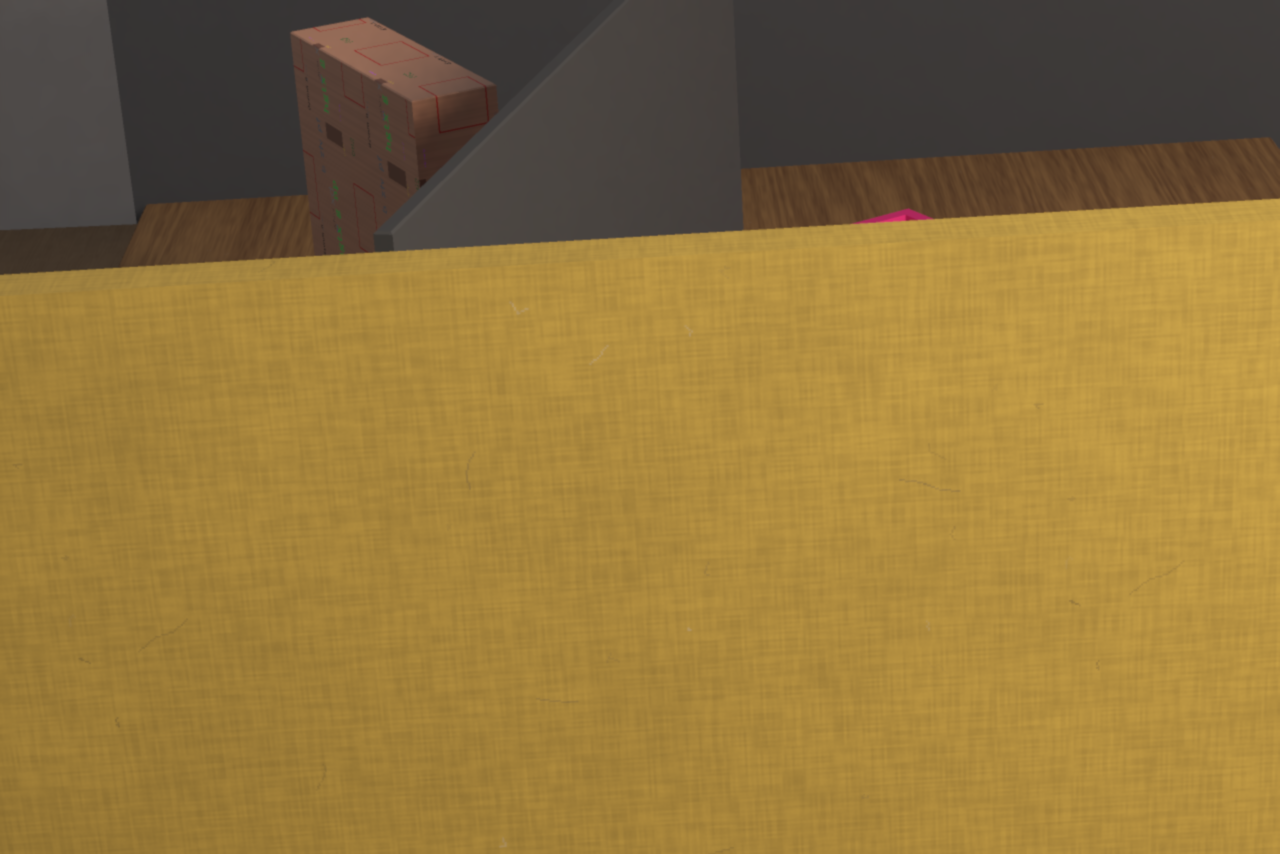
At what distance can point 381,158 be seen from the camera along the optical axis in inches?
71.26

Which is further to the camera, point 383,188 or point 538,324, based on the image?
point 383,188

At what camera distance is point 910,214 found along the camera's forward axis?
7.381 feet

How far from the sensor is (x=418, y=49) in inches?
72.77

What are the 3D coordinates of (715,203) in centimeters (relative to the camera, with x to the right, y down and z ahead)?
(4.3, -12.6, 159.2)

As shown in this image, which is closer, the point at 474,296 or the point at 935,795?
the point at 474,296

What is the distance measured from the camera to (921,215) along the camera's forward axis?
2246 millimetres

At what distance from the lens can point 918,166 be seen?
2.597 meters

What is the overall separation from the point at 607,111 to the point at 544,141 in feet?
0.335

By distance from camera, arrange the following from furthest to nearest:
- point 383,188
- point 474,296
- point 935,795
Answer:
point 383,188
point 935,795
point 474,296

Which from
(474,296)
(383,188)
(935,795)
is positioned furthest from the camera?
(383,188)

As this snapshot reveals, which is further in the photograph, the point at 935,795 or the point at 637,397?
the point at 935,795

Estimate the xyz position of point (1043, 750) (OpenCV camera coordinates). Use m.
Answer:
(0.137, 0.110, 0.963)

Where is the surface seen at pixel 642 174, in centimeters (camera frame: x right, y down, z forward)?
(0.1, -12.9, 144.0)

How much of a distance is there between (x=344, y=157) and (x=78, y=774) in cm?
95.6

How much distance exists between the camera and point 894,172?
2585 millimetres

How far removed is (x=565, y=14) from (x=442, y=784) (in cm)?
167.1

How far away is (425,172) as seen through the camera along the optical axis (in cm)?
176.1

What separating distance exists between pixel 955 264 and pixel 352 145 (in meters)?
1.010

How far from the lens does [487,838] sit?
0.974 metres

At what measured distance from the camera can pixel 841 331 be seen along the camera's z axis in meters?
0.902

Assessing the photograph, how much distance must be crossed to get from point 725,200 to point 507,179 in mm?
401

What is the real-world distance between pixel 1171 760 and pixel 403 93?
915 millimetres
